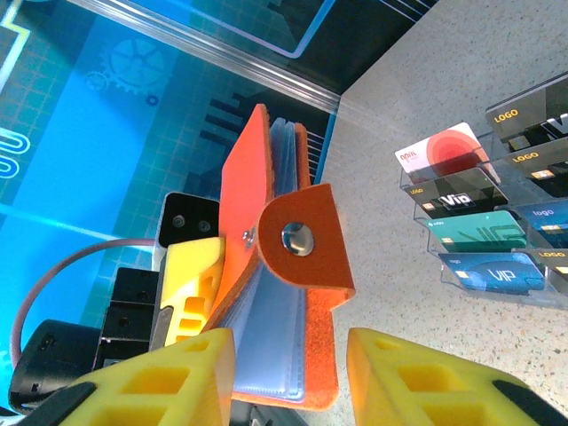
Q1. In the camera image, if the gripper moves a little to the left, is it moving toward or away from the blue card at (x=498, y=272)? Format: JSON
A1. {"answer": "away from"}

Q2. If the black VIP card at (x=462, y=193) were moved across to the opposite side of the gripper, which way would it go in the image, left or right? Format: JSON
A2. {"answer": "left"}

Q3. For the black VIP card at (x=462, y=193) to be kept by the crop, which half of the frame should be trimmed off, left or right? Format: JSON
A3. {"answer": "left"}

